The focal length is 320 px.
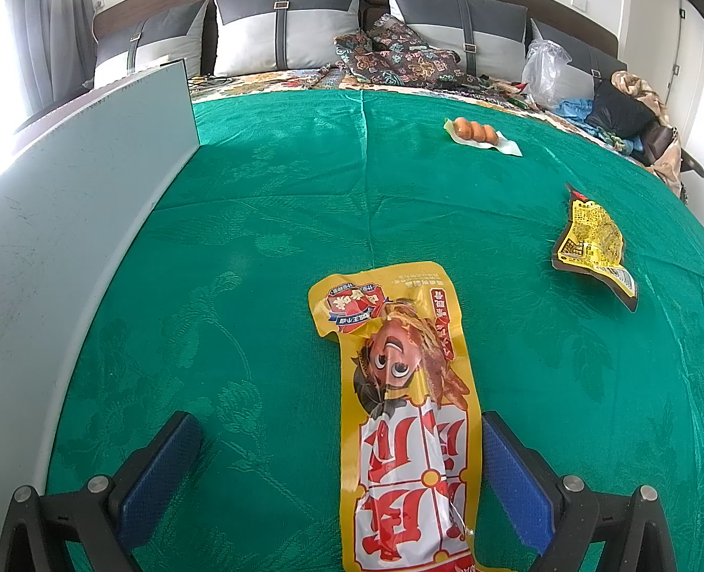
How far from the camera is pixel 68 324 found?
0.11 metres

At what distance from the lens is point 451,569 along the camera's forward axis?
2.25 inches

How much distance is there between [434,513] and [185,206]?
0.754 ft

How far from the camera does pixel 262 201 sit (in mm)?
204

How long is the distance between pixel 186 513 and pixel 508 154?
1.248ft

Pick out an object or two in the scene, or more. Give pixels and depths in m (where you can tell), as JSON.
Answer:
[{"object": "plastic bag", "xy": [546, 71]}, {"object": "tall grey board", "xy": [35, 258]}, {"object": "green cloth", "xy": [251, 236], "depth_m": 0.179}, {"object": "yellow packet", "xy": [594, 243], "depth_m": 0.177}]

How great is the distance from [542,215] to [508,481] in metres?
0.21

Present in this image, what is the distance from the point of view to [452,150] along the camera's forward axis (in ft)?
0.91

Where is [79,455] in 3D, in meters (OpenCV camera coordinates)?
(-0.120, 0.071, 0.086)

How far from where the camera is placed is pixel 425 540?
61 mm

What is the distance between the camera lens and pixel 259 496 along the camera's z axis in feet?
0.29

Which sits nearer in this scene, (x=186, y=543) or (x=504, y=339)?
(x=186, y=543)

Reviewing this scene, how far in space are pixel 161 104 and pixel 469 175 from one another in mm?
259

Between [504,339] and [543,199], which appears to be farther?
[543,199]

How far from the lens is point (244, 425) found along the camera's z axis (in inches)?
4.21

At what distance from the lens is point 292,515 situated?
86 mm

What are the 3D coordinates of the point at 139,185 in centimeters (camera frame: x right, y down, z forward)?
(-14.8, -7.6, 18.3)

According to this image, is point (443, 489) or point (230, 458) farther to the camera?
point (230, 458)
